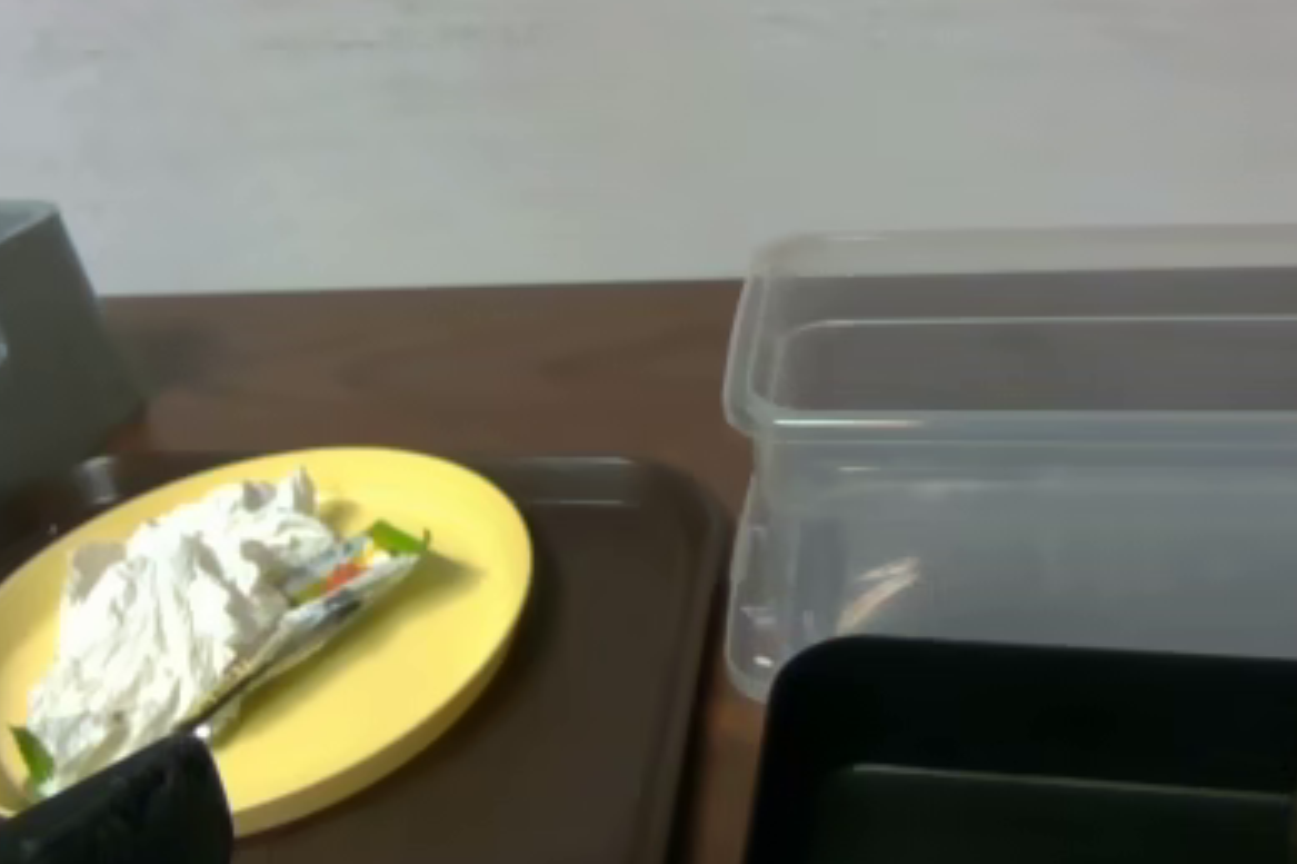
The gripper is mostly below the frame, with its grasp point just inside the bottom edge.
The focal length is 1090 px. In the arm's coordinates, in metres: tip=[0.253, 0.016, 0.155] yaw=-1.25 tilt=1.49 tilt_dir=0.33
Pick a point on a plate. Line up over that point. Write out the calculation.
Plate: at (348, 668)
Spot straight below the gripper: below the picture
Gap right in the picture ≈ -0.140 m
Gap up in the picture ≈ 0.198 m
Picture right, in the arm's axes = (cos(yaw), sin(yaw)) = (cos(-1.25), sin(-1.25)) = (0.315, -0.949)
Picture up, in the arm's axes = (-sin(yaw), cos(yaw)) = (0.949, 0.315)
Move = gap right * picture right + gap up * picture up = -0.140 * (0.315, -0.949) + 0.198 * (0.949, 0.315) = (0.144, 0.195) m
Goal = tip + move = (0.253, 0.016) + (0.144, 0.195) = (0.397, 0.211) m
Length of the move = sqrt(0.144^2 + 0.195^2) = 0.242 m
Lined up before the move (within 0.02 m)? 0.242 >= 0.02, so no
